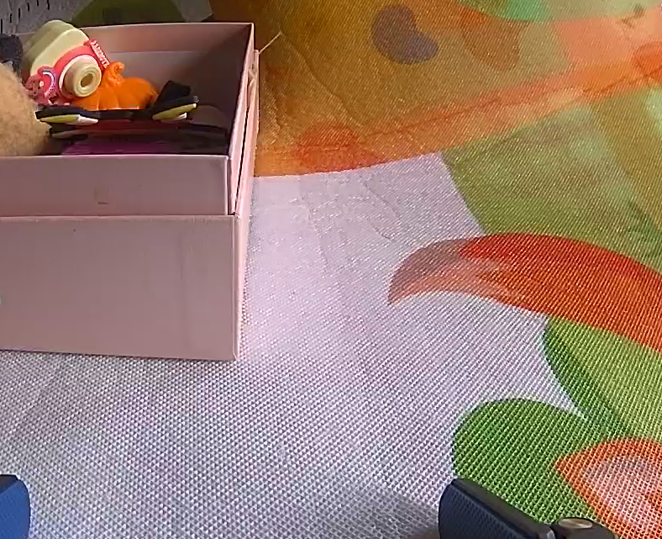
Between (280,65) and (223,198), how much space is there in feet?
0.73

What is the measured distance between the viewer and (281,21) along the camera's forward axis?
0.36 meters

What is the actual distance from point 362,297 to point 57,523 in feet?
0.45

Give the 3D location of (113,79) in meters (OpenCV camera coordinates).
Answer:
(-0.107, -0.099, 0.297)

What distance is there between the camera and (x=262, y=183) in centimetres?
30.8

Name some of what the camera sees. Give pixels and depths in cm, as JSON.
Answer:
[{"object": "play mat", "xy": [393, 314], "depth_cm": 22.7}, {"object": "orange toy", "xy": [123, 92], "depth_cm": 30.0}]

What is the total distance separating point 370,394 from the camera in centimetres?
19.0

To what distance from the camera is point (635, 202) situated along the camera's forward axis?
0.30 m

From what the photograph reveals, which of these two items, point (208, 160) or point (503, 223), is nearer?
point (208, 160)

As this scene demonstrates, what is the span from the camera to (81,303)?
0.580ft

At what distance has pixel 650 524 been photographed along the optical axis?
0.15m

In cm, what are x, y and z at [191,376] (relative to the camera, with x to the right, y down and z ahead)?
(-4.2, 3.2, 18.6)

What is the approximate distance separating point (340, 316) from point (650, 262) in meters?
0.16

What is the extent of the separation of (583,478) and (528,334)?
0.221 ft

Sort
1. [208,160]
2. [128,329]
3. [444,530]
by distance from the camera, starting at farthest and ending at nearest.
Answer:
[128,329] → [208,160] → [444,530]

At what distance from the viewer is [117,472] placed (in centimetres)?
15.3

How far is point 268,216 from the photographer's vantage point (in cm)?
28.2

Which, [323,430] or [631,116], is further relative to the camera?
[631,116]
